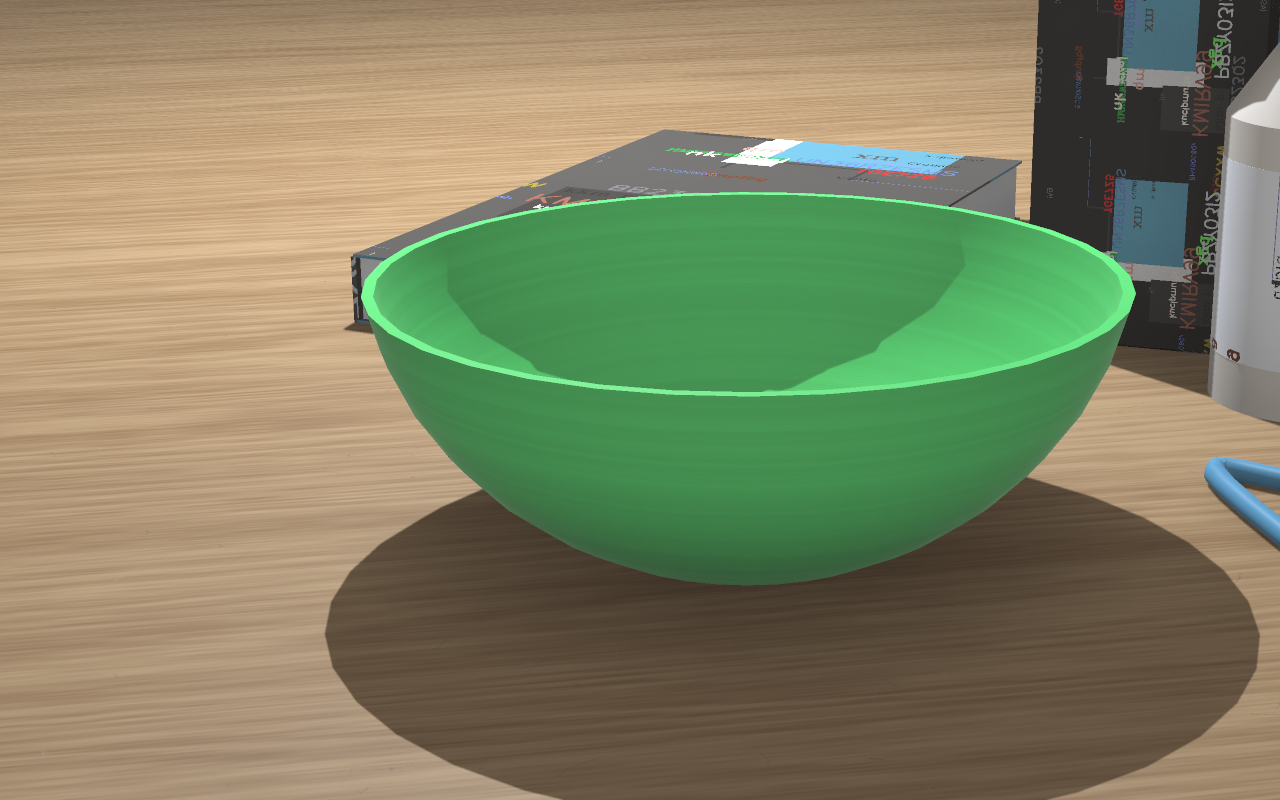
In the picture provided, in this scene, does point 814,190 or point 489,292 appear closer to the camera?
point 489,292

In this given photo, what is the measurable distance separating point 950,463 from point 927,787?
0.270 ft

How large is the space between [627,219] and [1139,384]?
17.0 cm

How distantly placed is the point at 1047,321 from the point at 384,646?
20.2cm

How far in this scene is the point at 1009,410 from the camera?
494 mm

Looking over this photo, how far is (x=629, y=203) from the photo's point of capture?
64.6 centimetres

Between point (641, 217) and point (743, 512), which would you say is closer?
point (743, 512)

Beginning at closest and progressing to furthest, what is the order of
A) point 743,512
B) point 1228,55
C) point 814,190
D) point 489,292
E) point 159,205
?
point 743,512 < point 489,292 < point 1228,55 < point 814,190 < point 159,205

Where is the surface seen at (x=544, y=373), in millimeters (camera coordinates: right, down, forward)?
(-27, -7, 622)

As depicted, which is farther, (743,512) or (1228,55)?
(1228,55)

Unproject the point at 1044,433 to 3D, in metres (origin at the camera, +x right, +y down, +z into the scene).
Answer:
(0.093, 0.008, 0.513)

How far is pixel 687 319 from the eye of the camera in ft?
2.12

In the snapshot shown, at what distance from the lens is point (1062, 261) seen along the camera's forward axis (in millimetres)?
593

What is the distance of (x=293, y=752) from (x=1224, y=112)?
379 millimetres

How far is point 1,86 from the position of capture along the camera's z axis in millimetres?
1219

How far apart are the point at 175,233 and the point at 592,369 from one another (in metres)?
0.32

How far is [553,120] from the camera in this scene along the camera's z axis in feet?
3.62

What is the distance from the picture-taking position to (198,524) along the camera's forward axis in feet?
1.92

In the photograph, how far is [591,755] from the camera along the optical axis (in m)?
0.46

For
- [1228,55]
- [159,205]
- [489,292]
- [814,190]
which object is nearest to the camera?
[489,292]

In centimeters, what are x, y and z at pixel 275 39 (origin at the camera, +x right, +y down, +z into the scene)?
(-22.3, -22.1, 136.2)

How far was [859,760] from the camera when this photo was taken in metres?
0.45

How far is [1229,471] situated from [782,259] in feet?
0.46
